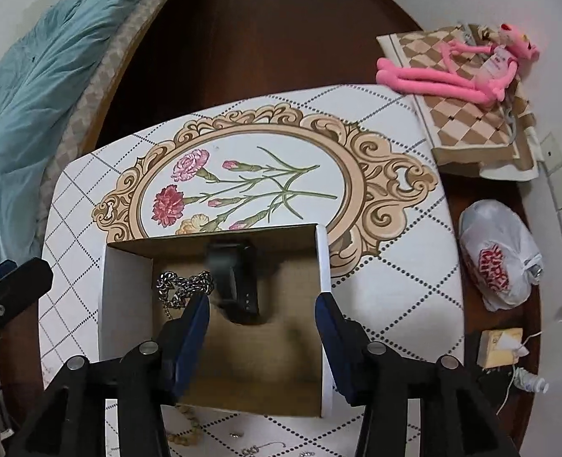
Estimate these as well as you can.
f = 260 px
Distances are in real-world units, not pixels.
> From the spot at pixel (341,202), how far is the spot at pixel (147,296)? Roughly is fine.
21 centimeters
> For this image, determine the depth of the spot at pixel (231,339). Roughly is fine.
21 centimeters
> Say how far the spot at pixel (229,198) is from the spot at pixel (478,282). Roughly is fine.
60 centimeters
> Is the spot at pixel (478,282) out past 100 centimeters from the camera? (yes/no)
no
